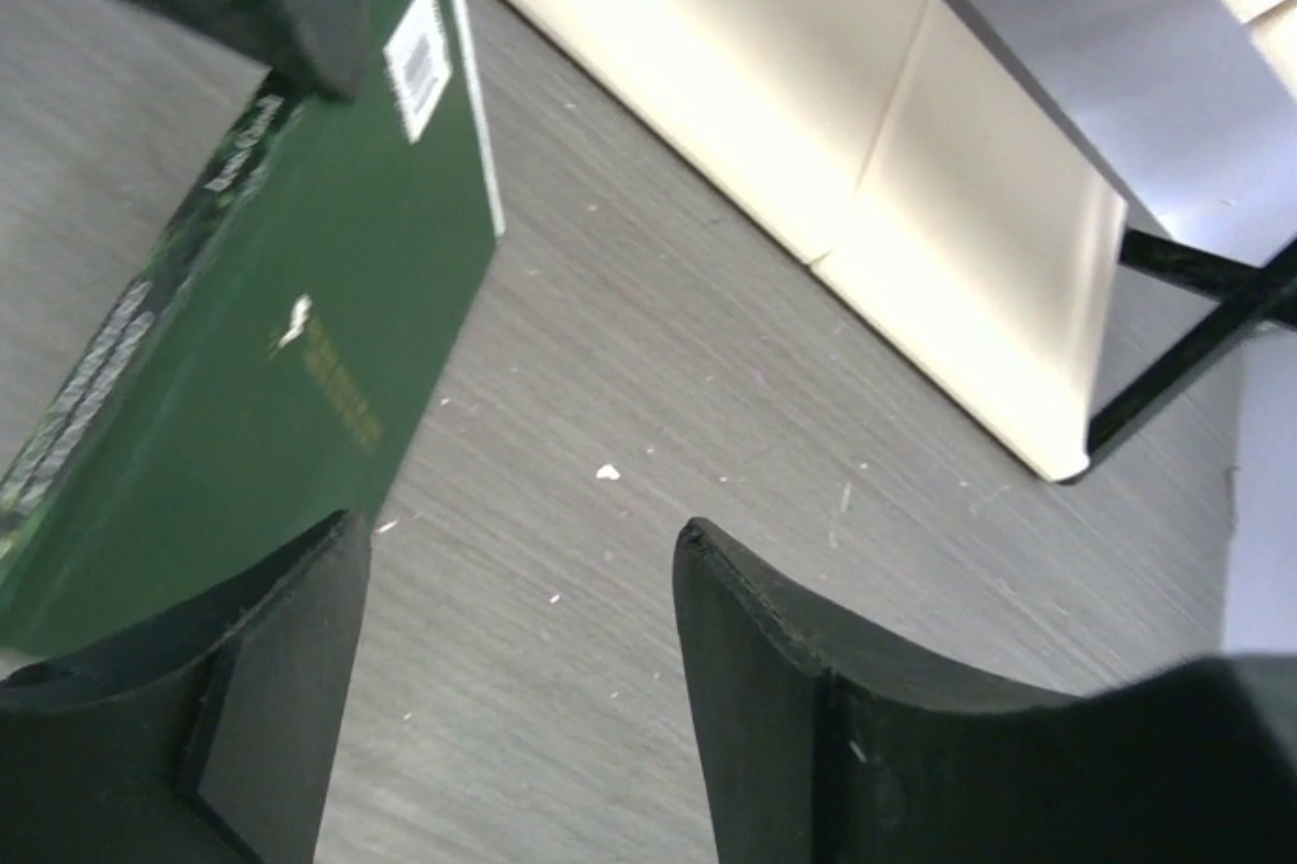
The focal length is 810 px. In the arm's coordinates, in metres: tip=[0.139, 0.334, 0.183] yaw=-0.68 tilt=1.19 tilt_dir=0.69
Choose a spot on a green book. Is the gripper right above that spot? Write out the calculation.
Green book: pixel (226, 426)
Spot straight below the gripper: (316, 597)
Offset right in the picture ≈ -0.048 m
Offset up in the picture ≈ 0.026 m
Picture right, in the arm's axes = (cos(yaw), sin(yaw)) = (cos(-0.68), sin(-0.68)) = (0.778, -0.629)
Picture up, in the arm's axes = (-sin(yaw), cos(yaw)) = (0.629, 0.778)
Move = offset right × picture right + offset up × picture up = -0.048 × (0.778, -0.629) + 0.026 × (0.629, 0.778) = (-0.021, 0.050) m
Goal = tip + move = (0.139, 0.334) + (-0.021, 0.050) = (0.118, 0.384) m
Length of the move = √((-0.021)² + 0.050²) = 0.054 m
Lined up (within 0.02 m)? 0.054 ≥ 0.02, so no
